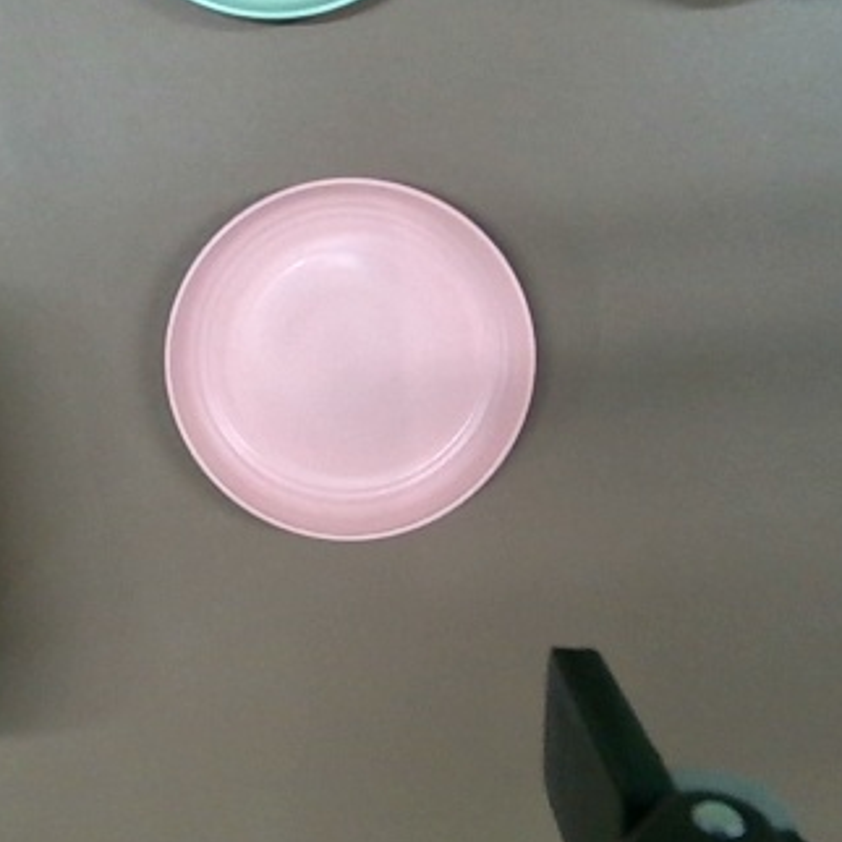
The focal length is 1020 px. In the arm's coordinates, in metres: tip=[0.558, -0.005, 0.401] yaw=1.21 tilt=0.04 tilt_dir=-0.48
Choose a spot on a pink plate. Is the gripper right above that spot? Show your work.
Pink plate: pixel (349, 333)
Spot straight below the gripper: (299, 338)
Error right in the image: about 0.027 m
Error up in the image: about 0.003 m
Image right, in the arm's axes = (cos(yaw), sin(yaw)) = (cos(1.21), sin(1.21)) = (0.353, 0.936)
Image up, in the arm's axes = (-sin(yaw), cos(yaw)) = (-0.936, 0.353)
Move = error right * image right + error up * image up = 0.027 * (0.353, 0.936) + 0.003 * (-0.936, 0.353) = (0.007, 0.026) m
New position = tip + move = (0.558, -0.005) + (0.007, 0.026) = (0.565, 0.021) m
Length of the move = sqrt(0.007^2 + 0.026^2) = 0.027 m
Lined up (within 0.02 m)? 0.027 >= 0.02, so no
